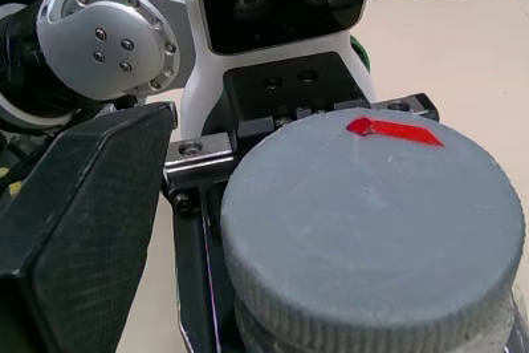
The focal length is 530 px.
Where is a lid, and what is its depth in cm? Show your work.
Position in the image: (374, 244)
Opposite edges: (223, 236), (523, 236)
Apparent size = 523 − 223 = 300 px
Physical size ≈ 4.4 cm
Distance = focal length × physical size ÷ apparent size = 530 × 4.4 ÷ 300 = 7.8 cm
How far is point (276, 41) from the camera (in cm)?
14.5
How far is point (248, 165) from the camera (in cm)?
8.9
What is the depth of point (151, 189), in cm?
8.5
